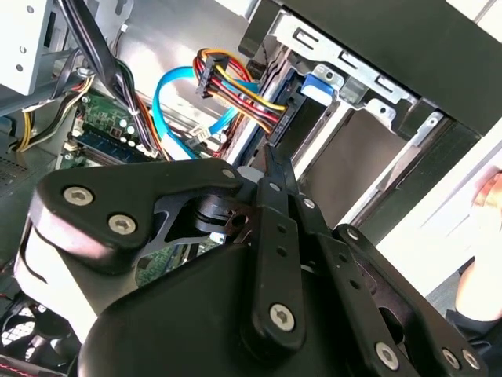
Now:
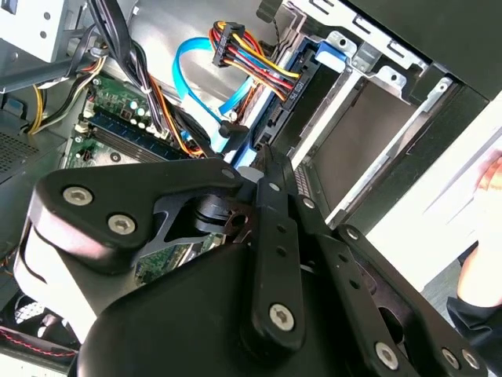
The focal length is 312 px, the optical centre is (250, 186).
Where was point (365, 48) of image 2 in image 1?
[352, 80]
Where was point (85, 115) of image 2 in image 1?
[74, 134]
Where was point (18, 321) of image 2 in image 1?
[6, 343]
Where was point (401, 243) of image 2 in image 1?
[397, 259]
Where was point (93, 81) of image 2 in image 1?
[82, 99]
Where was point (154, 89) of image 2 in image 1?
[141, 111]
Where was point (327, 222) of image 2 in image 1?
hidden
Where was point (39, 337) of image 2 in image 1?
[27, 360]
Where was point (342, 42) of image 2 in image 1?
[328, 75]
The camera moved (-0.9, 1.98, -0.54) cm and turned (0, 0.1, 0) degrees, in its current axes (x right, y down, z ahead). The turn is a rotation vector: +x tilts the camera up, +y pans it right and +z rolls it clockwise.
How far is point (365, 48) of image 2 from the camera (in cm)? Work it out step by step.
Same point in image 1: (352, 80)
Lens distortion: small
Without the rotation = (352, 80) rotated by (0, -0.1, 0) degrees = (351, 80)
Disparity in y = 80 − 48 = 32 px
Pixels from centre = 80 − 186 = -106 px
Depth = (focal length × move down − pixels from centre × move ahead) ÷ disparity = (312 × 1.98 − (-106) × (-0.54)) ÷ 32 = (617.76 − 57.24) ÷ 32 = 560.52 ÷ 32 = 17.5 cm
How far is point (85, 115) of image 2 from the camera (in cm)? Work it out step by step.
Same point in image 1: (74, 134)
Lens distortion: small
Without the rotation = (74, 134) rotated by (0, -0.1, 0) degrees = (73, 134)
Disparity in y = 134 − 115 = 19 px
Pixels from centre = 134 − 186 = -52 px
Depth = (focal length × move down − pixels from centre × move ahead) ÷ disparity = (312 × 1.98 − (-52) × (-0.54)) ÷ 19 = (617.76 − 28.08) ÷ 19 = 589.68 ÷ 19 = 31.0 cm
